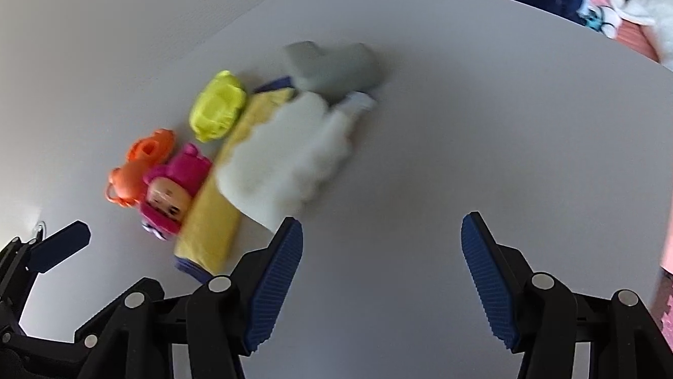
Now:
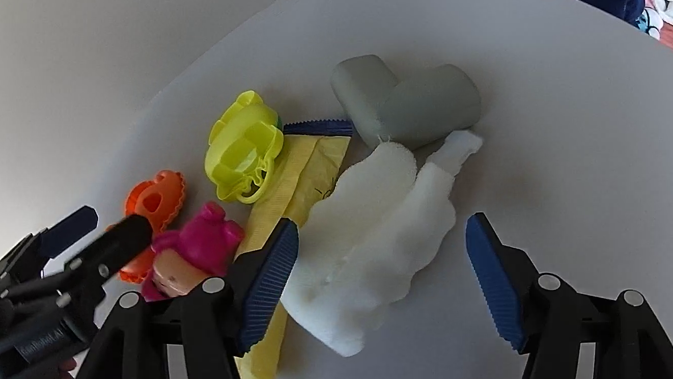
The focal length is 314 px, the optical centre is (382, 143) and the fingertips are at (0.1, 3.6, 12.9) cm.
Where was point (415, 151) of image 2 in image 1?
[331, 102]
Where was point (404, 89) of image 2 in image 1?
[325, 60]
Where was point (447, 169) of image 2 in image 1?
[346, 115]
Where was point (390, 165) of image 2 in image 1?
[309, 107]
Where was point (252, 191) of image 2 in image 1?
[220, 131]
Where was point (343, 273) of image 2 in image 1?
[274, 177]
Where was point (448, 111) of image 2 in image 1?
[350, 75]
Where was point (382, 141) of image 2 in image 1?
[305, 91]
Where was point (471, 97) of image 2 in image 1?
[368, 64]
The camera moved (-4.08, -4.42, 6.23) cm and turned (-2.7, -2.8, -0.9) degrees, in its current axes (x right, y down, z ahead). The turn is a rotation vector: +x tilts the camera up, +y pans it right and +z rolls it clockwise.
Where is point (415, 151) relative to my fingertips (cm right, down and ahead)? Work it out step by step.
Match in image 1: (331, 102)
Lens distortion: small
With the camera's turn undone = (331, 102) rotated by (2.7, 2.8, 0.9) degrees = (347, 86)
Parallax in x = 347 - 415 = -68 px
Pixels from centre = 347 - 382 = -35 px
Depth = (focal length * move right - pixels from centre * move ahead) / parallax = (314 * (-4.08) - (-35) * 6.23) / (-68) = (-1281.12 - (-218.05)) / (-68) = -1063.07 / (-68) = 15.6 cm
Right of the camera = (x - centre x) * depth / focal length = (415 - 382) * 15.6 / 314 = 1.6 cm
Down from the camera = (y - centre y) * depth / focal length = (151 - 143) * 15.6 / 314 = 0.4 cm
From the fingertips = (right, down, depth) - fingertips = (1.6, 0.4, 15.6) - (0.1, 3.6, 12.9) = (1.5, -3.2, 2.7) cm
If I closed now, would that point be between the fingertips? no
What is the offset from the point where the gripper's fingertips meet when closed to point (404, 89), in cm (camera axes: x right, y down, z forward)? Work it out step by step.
Match in image 1: (325, 60)
Lens distortion: small
With the camera's turn undone = (325, 60) rotated by (2.7, 2.8, 0.9) degrees = (341, 44)
Parallax in x = 341 - 404 = -63 px
Pixels from centre = 341 - 382 = -41 px
Depth = (focal length * move right - pixels from centre * move ahead) / parallax = (314 * (-4.08) - (-41) * 6.23) / (-63) = (-1281.12 - (-255.43)) / (-63) = -1025.69 / (-63) = 16.3 cm
Right of the camera = (x - centre x) * depth / focal length = (404 - 382) * 16.3 / 314 = 1.1 cm
Down from the camera = (y - centre y) * depth / focal length = (89 - 143) * 16.3 / 314 = -2.8 cm
From the fingertips = (right, down, depth) - fingertips = (1.1, -2.8, 16.3) - (0.1, 3.6, 12.9) = (1.0, -6.4, 3.4) cm
If I closed now, would that point be between the fingertips? no
